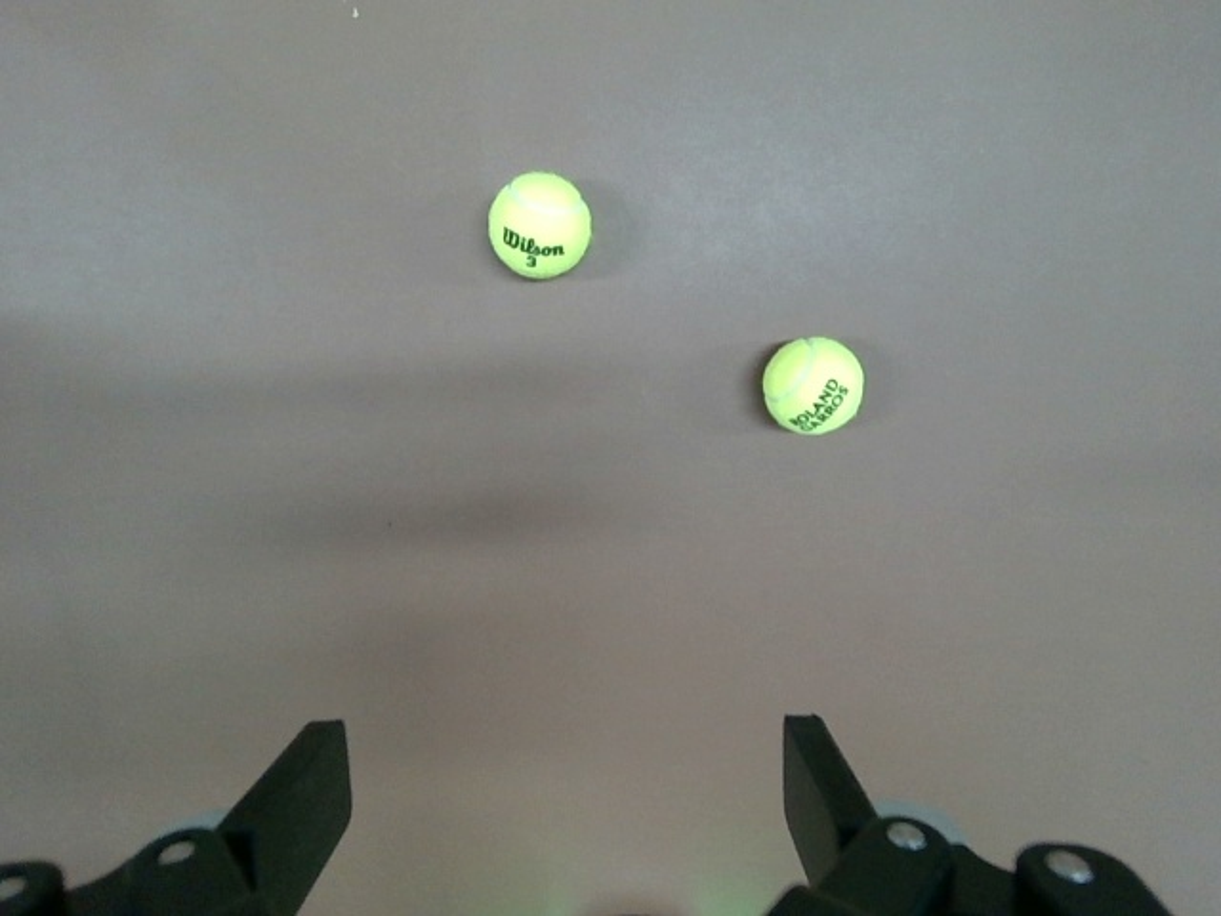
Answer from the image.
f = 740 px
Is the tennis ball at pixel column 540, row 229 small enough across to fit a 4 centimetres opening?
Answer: no
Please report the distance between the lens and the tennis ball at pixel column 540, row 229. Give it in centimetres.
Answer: 47.0
